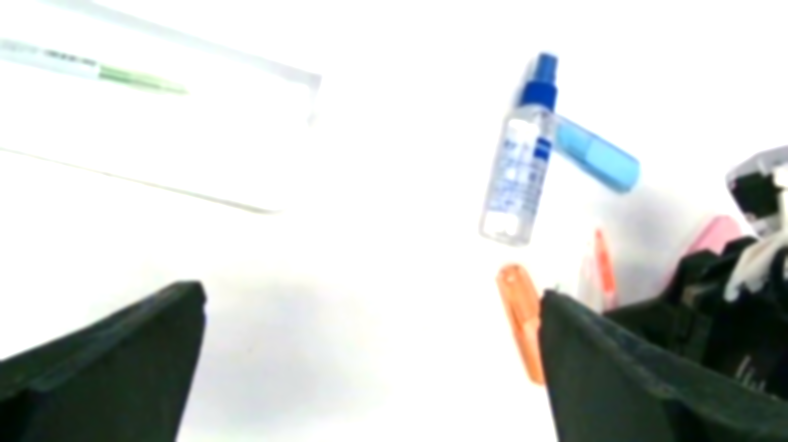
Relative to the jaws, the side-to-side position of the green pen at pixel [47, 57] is 17.5 centimetres left.
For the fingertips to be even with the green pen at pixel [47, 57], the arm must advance 18.9 centimetres.
